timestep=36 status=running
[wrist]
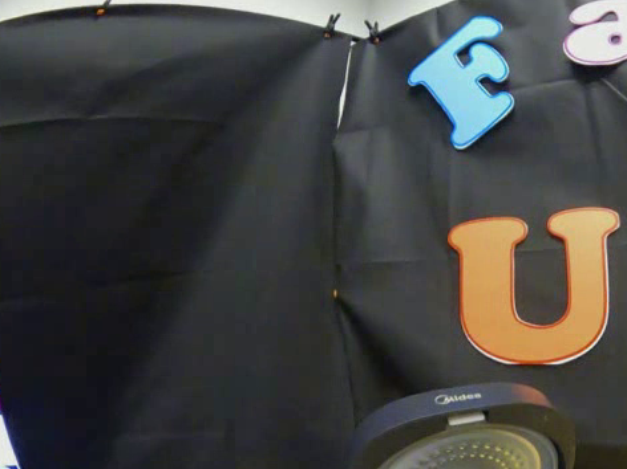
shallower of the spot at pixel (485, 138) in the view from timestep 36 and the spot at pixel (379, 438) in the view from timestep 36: spot at pixel (379, 438) in the view from timestep 36
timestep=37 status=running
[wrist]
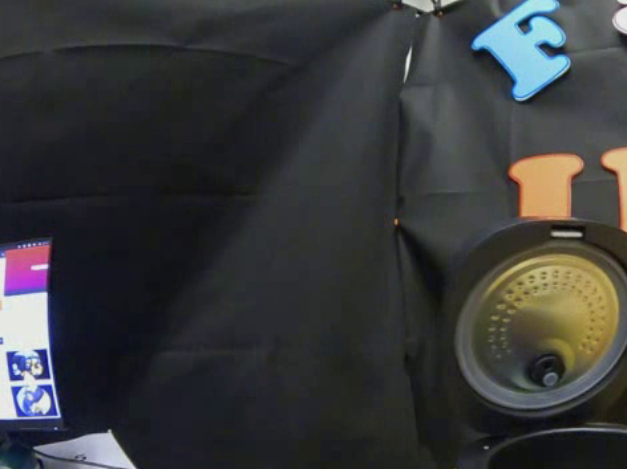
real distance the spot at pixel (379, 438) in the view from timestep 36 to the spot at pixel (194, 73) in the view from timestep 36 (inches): 35.4
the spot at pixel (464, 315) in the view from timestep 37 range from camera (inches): 13.6
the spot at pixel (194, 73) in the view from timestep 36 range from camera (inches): 34.1
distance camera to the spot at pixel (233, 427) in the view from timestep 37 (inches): 30.9
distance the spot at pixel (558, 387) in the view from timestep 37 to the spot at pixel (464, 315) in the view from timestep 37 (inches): 5.6
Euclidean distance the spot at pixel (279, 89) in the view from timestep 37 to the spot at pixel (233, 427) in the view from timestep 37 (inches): 32.2
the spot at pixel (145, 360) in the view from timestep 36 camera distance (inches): 31.2
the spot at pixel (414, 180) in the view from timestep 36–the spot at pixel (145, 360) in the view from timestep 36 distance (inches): 27.4
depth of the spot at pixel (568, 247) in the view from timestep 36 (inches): 23.3
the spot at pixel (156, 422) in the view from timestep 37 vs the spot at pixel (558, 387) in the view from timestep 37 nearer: spot at pixel (558, 387) in the view from timestep 37
